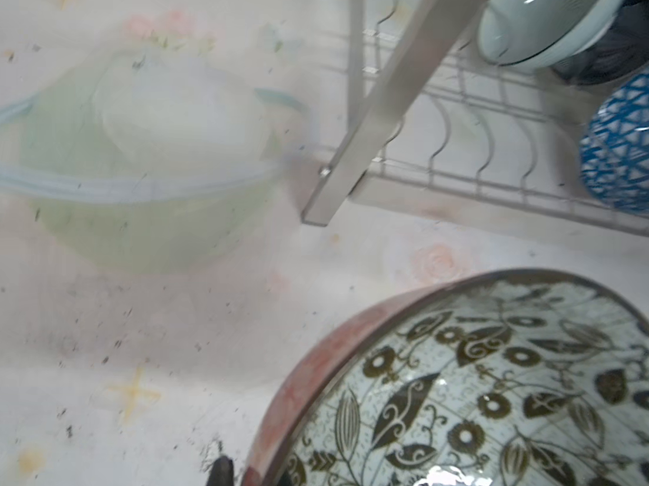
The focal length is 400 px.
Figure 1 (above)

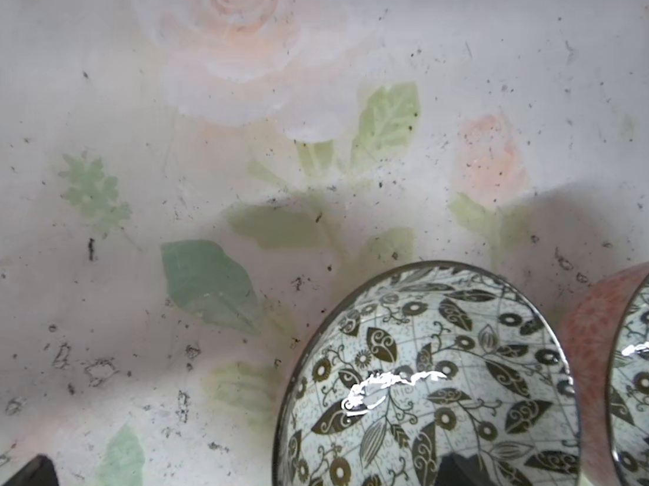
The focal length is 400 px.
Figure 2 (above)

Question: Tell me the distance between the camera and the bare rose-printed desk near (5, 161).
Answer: 5.4 inches

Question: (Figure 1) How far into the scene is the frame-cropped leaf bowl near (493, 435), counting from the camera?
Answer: 5.3 inches

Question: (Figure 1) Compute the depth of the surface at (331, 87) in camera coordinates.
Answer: 14.8 inches

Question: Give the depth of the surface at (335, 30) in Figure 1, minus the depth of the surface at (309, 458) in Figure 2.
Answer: 9.8 inches

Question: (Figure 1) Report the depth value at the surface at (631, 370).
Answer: 4.9 inches

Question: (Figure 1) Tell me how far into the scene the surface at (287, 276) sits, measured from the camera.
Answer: 11.4 inches

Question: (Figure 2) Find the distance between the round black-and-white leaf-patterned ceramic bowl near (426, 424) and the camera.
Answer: 7.3 inches

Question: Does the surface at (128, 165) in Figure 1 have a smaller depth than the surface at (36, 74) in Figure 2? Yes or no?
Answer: no

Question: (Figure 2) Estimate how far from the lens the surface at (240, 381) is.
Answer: 6.6 inches

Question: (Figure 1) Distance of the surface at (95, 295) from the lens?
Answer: 9.3 inches

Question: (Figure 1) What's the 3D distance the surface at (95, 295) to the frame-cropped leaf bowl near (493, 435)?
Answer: 9.0 inches

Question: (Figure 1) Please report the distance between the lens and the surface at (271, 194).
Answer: 12.2 inches

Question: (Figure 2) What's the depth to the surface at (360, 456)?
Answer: 6.9 inches

